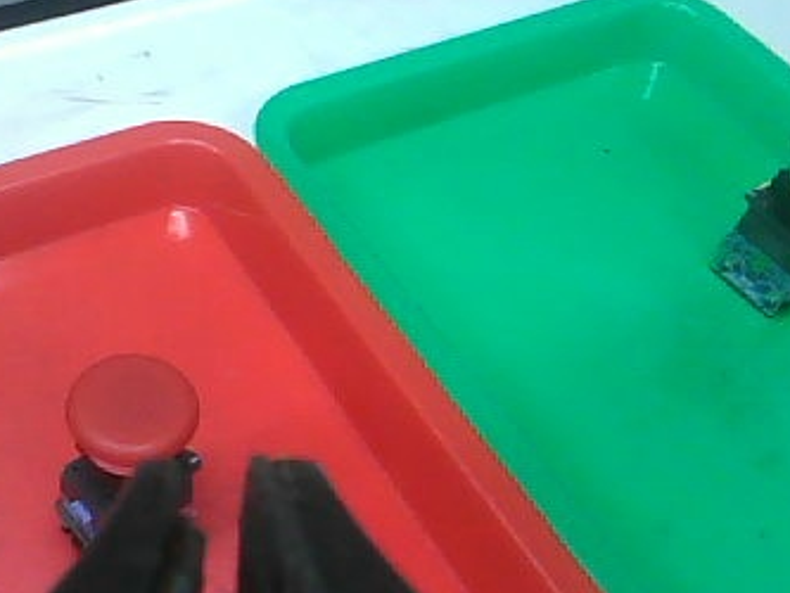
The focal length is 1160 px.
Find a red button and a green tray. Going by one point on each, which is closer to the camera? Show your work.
Red button: pixel (134, 411), depth ≈ 33.0 cm
Green tray: pixel (767, 485), depth ≈ 42.6 cm
Depths: 33.0 < 42.6
Closer to the camera: red button
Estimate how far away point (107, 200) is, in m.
0.473
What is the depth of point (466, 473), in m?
0.380
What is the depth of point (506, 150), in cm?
53.7
